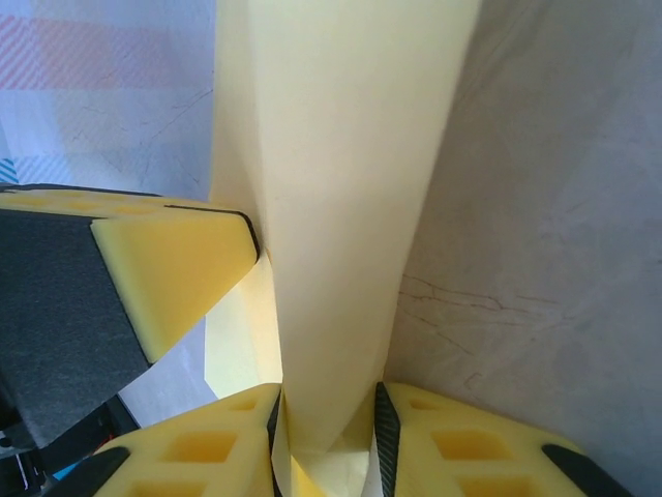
depth to the spot at pixel [308, 298] = 8.9 centimeters.
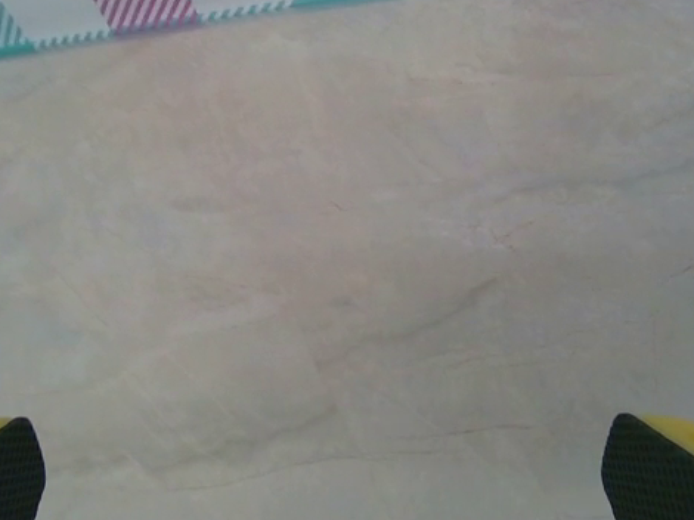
depth to the spot at pixel [49, 98] = 43.9 centimeters.
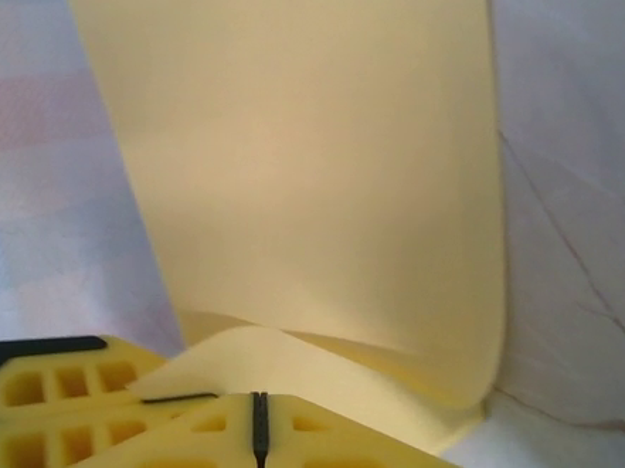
depth to the spot at pixel [526, 166] = 7.8 centimeters.
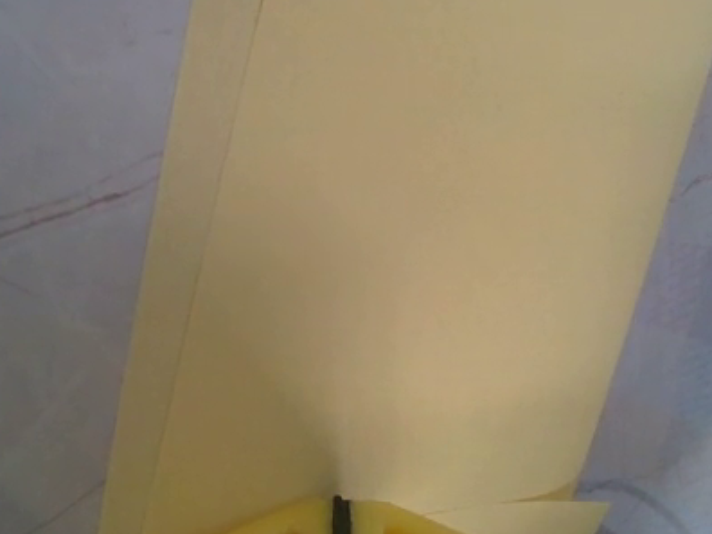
depth to the spot at pixel [365, 504] = 8.6 centimeters.
